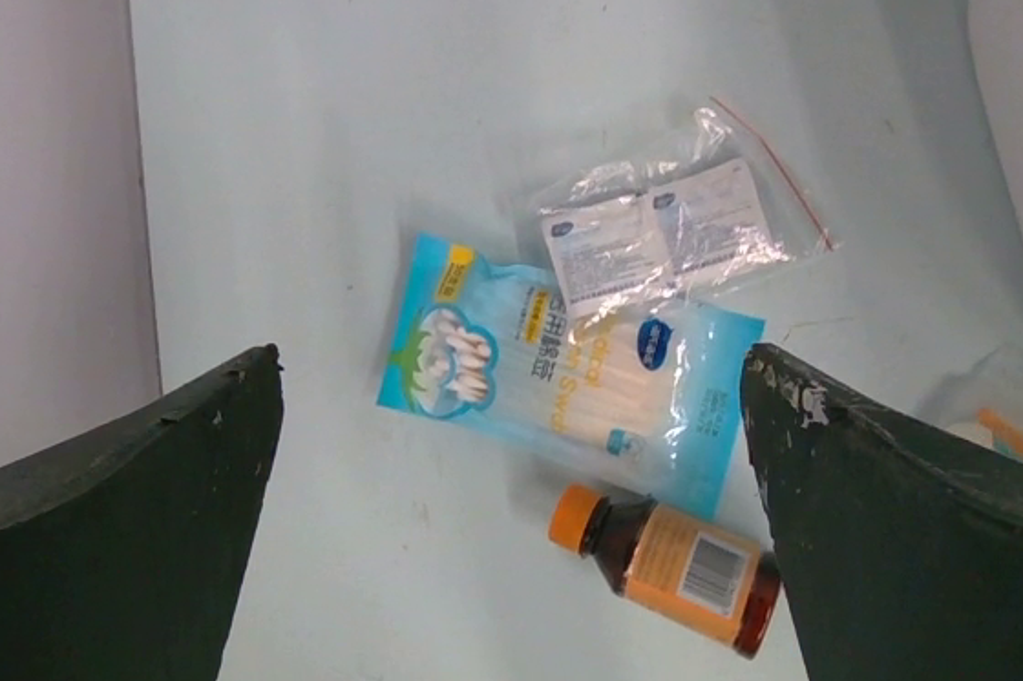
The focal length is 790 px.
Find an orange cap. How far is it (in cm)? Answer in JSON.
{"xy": [578, 501], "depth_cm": 35.4}
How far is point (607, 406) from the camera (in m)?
0.372
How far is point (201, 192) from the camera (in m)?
0.480
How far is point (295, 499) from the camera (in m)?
0.444
